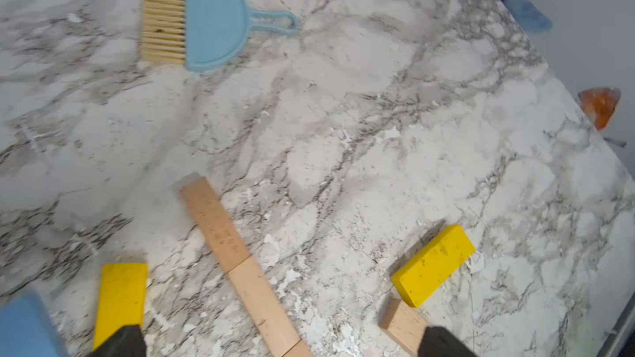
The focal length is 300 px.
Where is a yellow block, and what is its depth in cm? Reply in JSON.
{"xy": [445, 254], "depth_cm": 28.9}
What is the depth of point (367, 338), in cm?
26.8
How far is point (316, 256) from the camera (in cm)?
27.5
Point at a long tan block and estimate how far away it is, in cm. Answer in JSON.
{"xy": [280, 335], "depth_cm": 23.9}
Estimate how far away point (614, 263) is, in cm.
35.8
